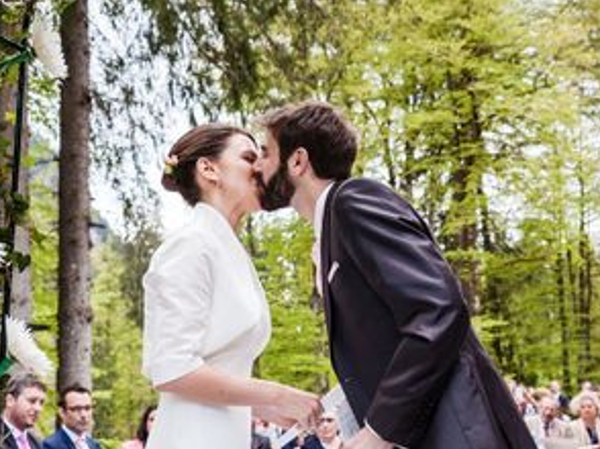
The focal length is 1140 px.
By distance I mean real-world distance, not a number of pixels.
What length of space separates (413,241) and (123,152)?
10.0 metres

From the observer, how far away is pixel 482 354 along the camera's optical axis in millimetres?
2646

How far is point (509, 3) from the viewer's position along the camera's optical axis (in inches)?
792

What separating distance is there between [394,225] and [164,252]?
79cm

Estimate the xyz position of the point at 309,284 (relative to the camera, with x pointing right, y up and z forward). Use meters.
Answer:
(0.16, -1.05, 19.75)

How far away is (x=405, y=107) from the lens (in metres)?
20.1

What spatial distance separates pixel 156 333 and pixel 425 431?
88cm

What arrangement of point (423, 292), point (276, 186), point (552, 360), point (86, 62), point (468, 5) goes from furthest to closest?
point (552, 360) → point (468, 5) → point (86, 62) → point (276, 186) → point (423, 292)

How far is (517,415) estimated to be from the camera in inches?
102

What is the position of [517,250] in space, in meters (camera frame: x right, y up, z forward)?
(4.49, -0.54, 23.65)

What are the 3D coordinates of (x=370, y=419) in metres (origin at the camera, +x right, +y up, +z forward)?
(0.15, -0.43, 2.47)

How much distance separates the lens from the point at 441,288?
2488mm

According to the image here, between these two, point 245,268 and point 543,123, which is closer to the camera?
point 245,268

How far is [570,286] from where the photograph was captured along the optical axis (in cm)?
2987

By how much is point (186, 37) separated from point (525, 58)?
33.9ft

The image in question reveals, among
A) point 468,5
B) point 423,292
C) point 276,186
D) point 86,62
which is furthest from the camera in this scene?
point 468,5

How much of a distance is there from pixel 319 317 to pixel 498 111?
483 cm

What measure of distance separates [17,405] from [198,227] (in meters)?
3.99

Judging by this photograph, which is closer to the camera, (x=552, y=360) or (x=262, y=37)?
(x=262, y=37)

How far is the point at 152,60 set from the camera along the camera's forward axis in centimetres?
1186

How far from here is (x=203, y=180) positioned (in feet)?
10.8

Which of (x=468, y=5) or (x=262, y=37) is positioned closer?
(x=262, y=37)

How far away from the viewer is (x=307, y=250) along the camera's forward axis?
782 inches
